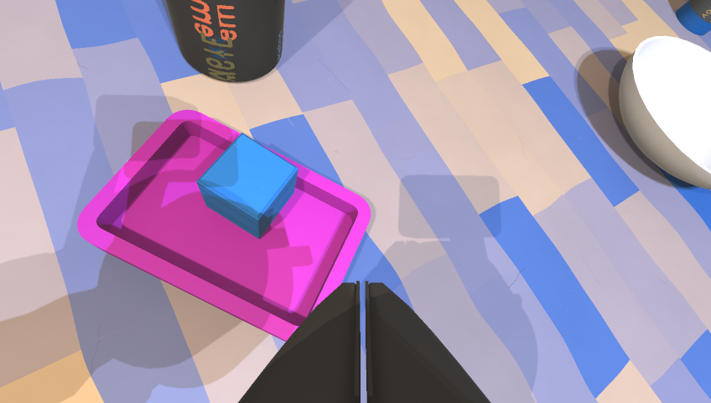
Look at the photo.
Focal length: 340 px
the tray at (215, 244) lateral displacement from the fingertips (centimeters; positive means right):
-7.7
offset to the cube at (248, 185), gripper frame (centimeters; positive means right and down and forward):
-5.3, -0.5, +8.3
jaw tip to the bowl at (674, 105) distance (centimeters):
40.2
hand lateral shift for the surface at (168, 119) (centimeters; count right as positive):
-10.4
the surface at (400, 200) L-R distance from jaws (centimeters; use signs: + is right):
+2.5
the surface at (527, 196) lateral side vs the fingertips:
right
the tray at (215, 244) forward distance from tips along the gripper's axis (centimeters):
9.0
